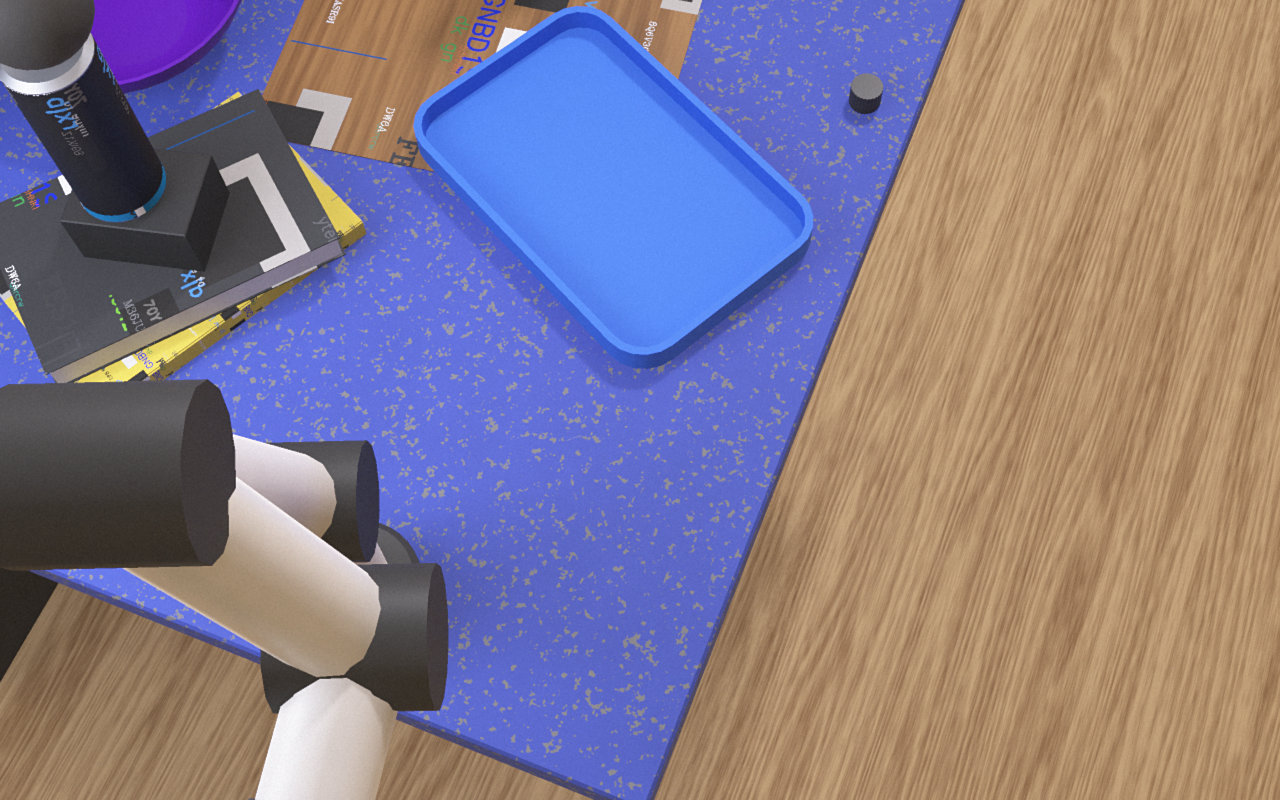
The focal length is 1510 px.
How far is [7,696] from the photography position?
1.690 m

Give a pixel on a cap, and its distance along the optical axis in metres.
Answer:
[865, 93], 1.019 metres

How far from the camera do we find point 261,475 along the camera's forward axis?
58.9 cm

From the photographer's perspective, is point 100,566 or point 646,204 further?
point 646,204

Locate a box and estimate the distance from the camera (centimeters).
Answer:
(165, 225), 91.1 centimeters

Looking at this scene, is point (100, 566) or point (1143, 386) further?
point (1143, 386)

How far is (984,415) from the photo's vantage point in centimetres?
181.0

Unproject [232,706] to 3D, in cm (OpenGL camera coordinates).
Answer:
(-45.4, -34.1, -167.9)

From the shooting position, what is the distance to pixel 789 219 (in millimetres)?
992

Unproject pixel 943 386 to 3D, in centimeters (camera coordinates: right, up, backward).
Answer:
(36.8, 1.6, -182.8)

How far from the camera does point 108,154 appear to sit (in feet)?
2.798

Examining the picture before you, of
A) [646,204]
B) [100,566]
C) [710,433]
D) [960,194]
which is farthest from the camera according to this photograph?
[960,194]

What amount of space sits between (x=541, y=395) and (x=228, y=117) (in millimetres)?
284

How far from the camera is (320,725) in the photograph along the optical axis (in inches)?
23.03

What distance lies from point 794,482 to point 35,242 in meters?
1.016

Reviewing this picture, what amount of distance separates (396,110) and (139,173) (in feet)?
0.697

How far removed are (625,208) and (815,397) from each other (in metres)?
0.865

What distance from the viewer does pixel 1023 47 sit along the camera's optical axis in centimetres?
204.4

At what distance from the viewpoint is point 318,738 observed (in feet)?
1.914
